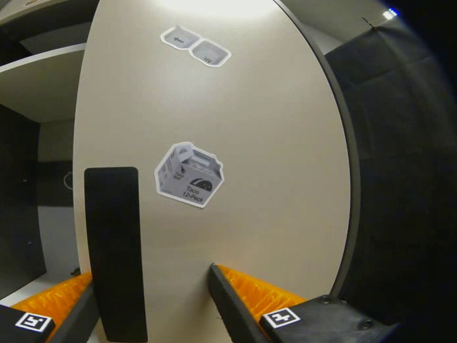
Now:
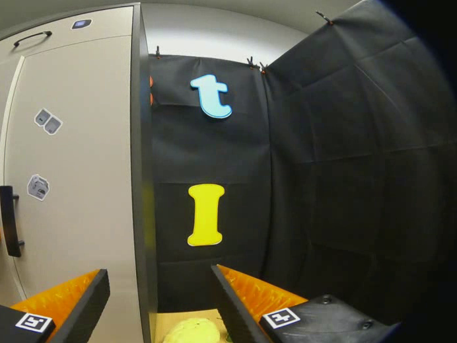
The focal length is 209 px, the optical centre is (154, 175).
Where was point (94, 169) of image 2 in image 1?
[305, 139]
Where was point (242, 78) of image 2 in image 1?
hidden
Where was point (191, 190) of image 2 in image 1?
hidden
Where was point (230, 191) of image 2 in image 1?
hidden
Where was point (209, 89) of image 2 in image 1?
hidden
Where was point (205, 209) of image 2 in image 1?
hidden
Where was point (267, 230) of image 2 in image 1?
hidden
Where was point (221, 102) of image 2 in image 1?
hidden
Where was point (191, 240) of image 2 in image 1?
hidden
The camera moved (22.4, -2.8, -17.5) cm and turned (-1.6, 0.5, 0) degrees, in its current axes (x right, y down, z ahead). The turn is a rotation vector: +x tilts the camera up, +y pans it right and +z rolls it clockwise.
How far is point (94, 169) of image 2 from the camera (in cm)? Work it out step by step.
Match in image 1: (305, 139)
Lens distortion: too large to triangulate
Depth by eye ~ 32.0 cm
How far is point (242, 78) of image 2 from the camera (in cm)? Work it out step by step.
Match in image 1: hidden, so can't triangulate
Depth by eye ~ 93.1 cm
